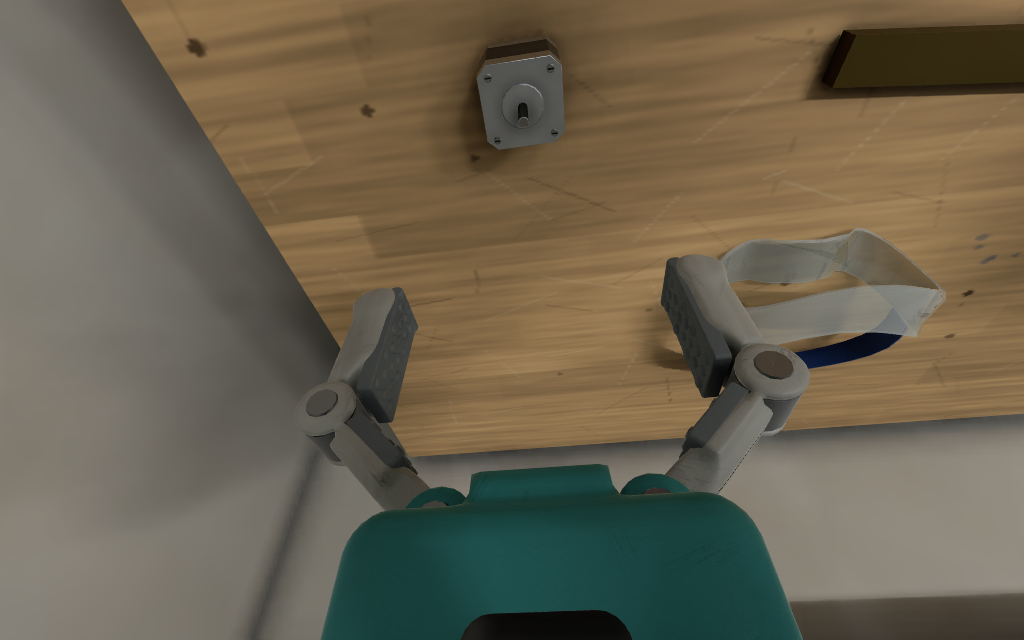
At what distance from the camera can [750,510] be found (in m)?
0.49

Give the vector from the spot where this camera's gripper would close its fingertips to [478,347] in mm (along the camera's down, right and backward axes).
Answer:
(34, -38, -294)

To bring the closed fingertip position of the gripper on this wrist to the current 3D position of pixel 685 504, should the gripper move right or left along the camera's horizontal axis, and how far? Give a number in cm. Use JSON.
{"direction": "right", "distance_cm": 1.7}

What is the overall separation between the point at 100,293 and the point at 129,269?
0.112 ft

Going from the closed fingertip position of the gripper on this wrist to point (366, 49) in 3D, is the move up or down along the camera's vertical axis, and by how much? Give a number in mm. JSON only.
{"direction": "up", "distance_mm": 141}

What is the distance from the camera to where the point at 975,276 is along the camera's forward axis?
0.35m

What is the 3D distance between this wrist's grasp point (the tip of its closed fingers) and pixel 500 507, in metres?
0.07

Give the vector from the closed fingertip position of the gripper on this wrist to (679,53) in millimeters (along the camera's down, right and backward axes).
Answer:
(-141, 87, -119)

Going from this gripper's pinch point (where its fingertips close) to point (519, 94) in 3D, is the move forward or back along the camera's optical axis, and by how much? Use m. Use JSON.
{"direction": "forward", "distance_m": 0.095}

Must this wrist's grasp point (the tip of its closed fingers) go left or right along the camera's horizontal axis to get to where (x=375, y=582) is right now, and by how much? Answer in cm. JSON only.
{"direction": "left", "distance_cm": 2.3}

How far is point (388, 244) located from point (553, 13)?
18.7 centimetres

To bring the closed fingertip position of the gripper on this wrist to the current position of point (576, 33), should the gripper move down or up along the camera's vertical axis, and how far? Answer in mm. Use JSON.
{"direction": "up", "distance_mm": 147}

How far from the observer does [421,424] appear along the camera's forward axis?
20.14 inches

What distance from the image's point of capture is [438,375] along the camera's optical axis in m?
0.44

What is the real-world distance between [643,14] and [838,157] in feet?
0.54

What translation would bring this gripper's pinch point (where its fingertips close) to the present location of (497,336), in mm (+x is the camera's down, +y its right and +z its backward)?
(23, -20, -283)

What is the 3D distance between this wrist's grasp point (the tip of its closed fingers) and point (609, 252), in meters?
0.23

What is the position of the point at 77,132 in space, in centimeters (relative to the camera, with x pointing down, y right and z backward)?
(-14.8, -34.2, -33.8)

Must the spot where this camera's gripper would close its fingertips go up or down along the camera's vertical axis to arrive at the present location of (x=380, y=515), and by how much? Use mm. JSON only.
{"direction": "down", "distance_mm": 36}

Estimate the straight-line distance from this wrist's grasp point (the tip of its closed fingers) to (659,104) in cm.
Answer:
20.2
